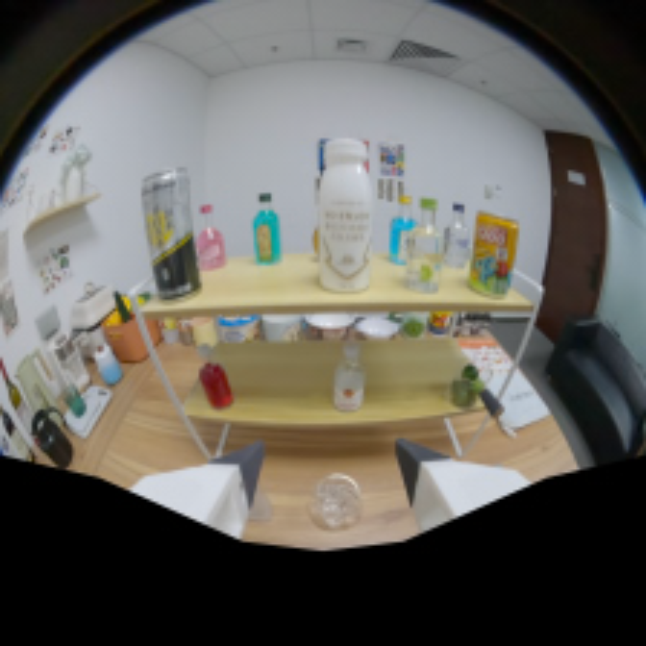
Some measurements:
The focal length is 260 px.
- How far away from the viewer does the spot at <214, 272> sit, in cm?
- Its depth is about 32.7 centimetres.
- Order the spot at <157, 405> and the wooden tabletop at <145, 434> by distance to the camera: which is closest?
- Should be the wooden tabletop at <145, 434>.
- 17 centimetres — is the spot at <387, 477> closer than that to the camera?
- No
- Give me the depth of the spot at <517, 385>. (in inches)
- It's roughly 20.4 inches from the lens.
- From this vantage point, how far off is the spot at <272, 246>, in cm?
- About 32.8 centimetres.
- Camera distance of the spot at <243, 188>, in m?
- Approximately 1.766 metres.
